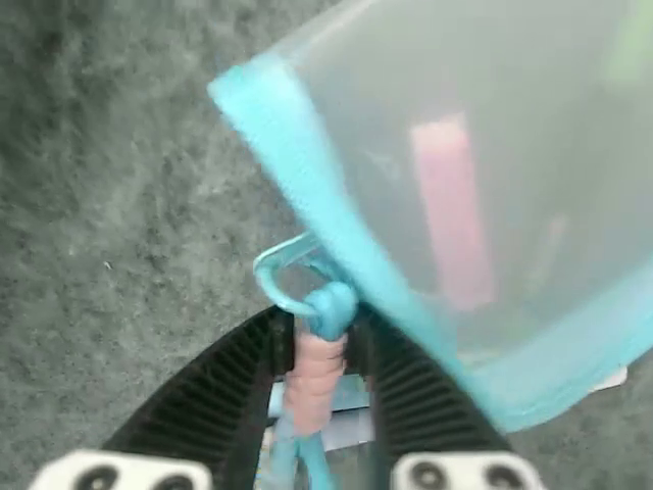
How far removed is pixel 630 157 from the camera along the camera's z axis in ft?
0.513

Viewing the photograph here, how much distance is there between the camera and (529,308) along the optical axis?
0.536 feet

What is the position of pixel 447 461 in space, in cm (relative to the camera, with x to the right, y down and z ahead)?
(1.8, 3.6, 7.6)

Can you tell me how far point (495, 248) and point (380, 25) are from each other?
0.268 ft

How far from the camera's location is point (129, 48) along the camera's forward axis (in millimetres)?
137

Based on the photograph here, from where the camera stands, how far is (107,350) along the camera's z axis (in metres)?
0.154

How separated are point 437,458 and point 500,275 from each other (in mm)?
96

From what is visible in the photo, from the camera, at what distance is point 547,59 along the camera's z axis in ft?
0.485

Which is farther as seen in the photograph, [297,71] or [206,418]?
[297,71]

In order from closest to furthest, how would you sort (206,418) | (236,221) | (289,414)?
1. (206,418)
2. (289,414)
3. (236,221)

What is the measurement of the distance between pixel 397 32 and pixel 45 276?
0.443 ft

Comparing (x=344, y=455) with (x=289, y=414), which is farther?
(x=344, y=455)

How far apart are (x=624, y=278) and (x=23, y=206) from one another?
0.663ft

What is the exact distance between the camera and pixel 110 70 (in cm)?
13.8

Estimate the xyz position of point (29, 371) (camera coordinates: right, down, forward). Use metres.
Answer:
(-0.102, 0.042, 0.153)

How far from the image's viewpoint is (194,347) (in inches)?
6.15

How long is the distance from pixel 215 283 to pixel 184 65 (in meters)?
0.068

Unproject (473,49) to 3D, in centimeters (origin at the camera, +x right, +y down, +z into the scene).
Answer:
(4.3, -6.2, 14.5)

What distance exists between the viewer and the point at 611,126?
154 millimetres

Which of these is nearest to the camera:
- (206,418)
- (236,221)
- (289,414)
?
(206,418)

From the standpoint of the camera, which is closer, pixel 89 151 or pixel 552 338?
pixel 89 151

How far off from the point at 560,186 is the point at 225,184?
11.1 centimetres

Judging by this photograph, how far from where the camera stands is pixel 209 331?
155 millimetres
